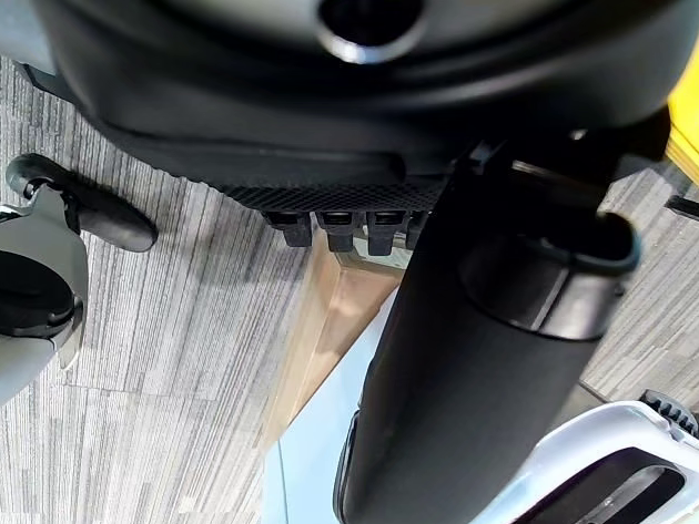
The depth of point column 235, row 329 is 652 mm.
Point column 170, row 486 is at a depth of 815 mm.
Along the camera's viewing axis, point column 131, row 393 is 674 mm out.
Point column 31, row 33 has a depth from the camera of 159 mm.
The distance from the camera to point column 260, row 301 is 635 mm.
